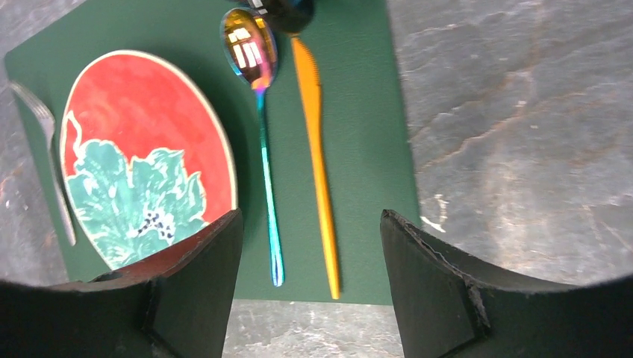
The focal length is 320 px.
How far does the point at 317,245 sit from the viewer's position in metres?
0.247

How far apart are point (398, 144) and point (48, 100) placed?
39.4 centimetres

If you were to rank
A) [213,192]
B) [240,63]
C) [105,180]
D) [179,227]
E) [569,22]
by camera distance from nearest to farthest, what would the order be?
[569,22] → [240,63] → [213,192] → [179,227] → [105,180]

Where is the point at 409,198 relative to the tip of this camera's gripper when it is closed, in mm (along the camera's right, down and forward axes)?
(64, -5, 62)

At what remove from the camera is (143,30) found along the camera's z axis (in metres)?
0.282

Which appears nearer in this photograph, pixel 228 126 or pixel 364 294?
pixel 364 294

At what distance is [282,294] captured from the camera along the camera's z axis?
0.271 metres

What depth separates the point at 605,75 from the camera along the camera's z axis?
161mm

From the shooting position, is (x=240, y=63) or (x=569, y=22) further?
(x=240, y=63)

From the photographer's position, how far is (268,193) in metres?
0.253

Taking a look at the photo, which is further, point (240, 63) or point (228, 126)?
point (228, 126)

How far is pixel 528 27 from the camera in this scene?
0.170 meters

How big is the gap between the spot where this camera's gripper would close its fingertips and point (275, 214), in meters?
0.112

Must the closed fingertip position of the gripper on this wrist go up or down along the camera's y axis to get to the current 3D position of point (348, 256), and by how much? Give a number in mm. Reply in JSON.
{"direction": "down", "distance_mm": 40}

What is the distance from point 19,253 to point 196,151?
0.405 metres

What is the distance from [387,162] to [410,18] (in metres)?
0.088

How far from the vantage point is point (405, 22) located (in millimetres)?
194

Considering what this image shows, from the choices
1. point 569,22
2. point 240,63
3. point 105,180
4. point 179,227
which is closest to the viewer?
point 569,22

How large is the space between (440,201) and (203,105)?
0.176 metres

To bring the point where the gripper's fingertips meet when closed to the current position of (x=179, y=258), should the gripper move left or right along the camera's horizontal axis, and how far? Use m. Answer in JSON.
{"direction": "left", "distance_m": 0.036}

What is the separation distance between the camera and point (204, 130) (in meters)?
0.250

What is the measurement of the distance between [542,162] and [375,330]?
160 millimetres

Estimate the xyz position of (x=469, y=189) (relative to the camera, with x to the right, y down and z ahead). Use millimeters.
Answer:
(95, 6, 196)

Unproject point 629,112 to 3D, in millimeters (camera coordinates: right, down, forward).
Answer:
(157, -33, 160)

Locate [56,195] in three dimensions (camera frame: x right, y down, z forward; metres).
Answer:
(-0.317, 0.018, 0.392)

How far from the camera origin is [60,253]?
416 millimetres

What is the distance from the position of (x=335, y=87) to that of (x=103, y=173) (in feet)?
0.832
